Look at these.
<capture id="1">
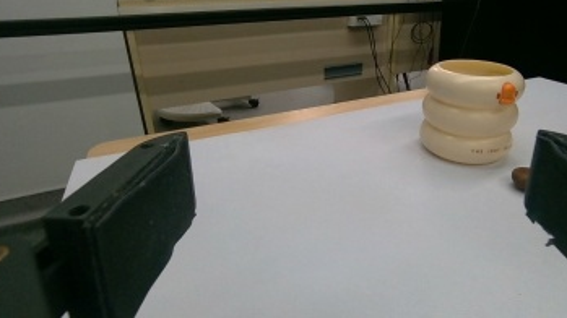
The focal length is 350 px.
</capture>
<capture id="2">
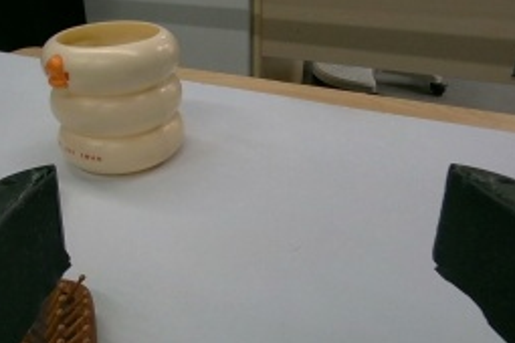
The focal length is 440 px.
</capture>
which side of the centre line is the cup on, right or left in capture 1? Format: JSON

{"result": "right"}

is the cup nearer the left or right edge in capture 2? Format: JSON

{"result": "left"}

